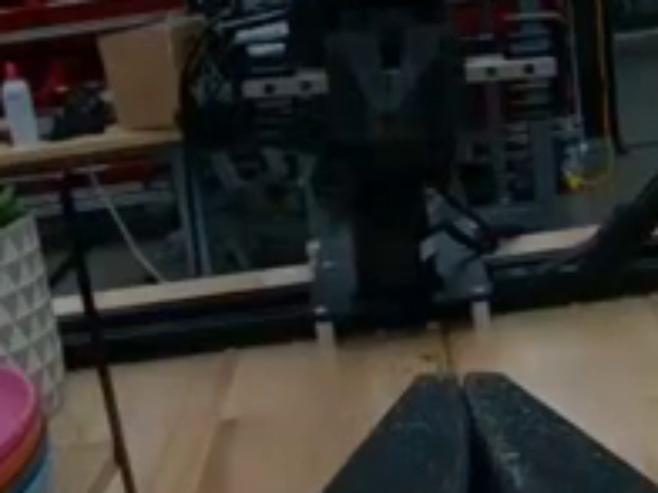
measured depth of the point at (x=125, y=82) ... 105 in
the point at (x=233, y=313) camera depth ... 32 in
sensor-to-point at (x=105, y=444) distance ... 25 in
